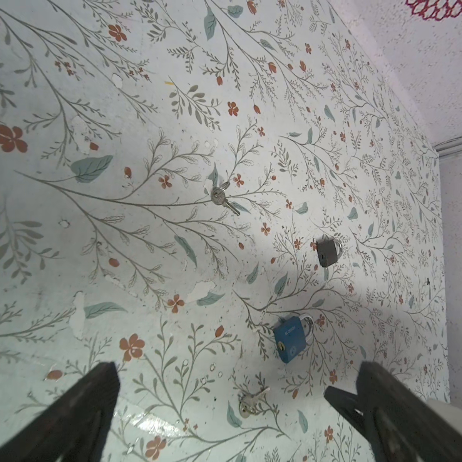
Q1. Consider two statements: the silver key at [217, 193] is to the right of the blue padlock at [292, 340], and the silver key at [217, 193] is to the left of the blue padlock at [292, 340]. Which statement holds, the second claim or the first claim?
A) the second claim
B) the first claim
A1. A) the second claim

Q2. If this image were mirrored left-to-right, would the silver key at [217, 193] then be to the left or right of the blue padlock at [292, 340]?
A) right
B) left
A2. A) right

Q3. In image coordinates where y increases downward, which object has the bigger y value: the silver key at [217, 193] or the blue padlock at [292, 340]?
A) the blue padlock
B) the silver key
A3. A) the blue padlock

